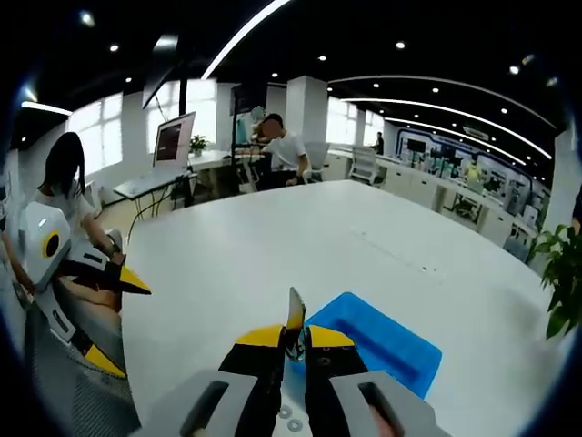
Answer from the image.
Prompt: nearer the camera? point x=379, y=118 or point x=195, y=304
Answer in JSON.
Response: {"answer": "point x=195, y=304"}

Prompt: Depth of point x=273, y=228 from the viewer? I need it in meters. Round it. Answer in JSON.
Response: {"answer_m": 0.51}

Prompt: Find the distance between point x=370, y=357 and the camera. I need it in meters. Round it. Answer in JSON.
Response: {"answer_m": 0.20}

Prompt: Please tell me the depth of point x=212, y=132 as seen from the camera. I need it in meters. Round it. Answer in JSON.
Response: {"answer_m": 3.61}

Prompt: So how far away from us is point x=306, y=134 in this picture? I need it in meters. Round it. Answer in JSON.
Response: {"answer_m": 3.37}

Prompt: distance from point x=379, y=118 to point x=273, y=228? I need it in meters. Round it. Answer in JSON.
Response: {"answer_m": 6.34}

